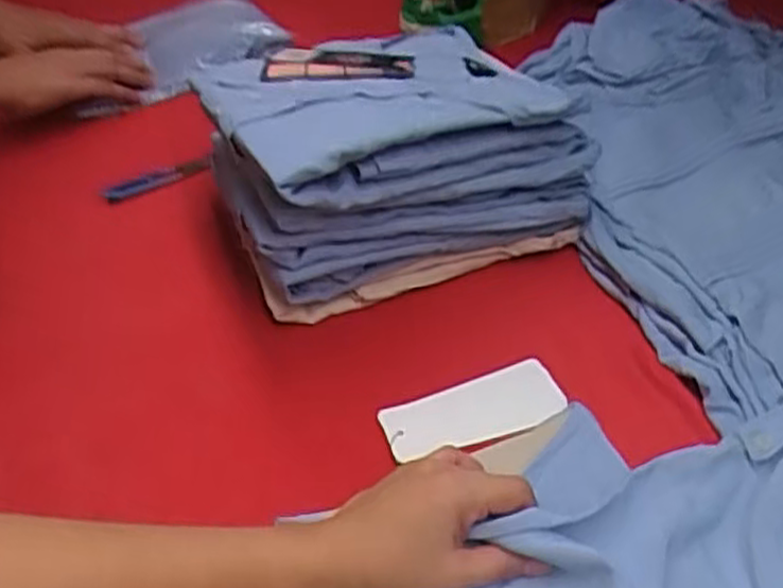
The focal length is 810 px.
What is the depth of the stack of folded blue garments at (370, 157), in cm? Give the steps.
Opposite edges: (225, 203), (570, 98)
Physical size ≈ 27.8 cm
Apparent size = √((570 − 225)² + (203 − 98)²) = 361 px
Depth = focal length × physical size ÷ apparent size = 810 × 27.8 ÷ 361 = 62.4 cm
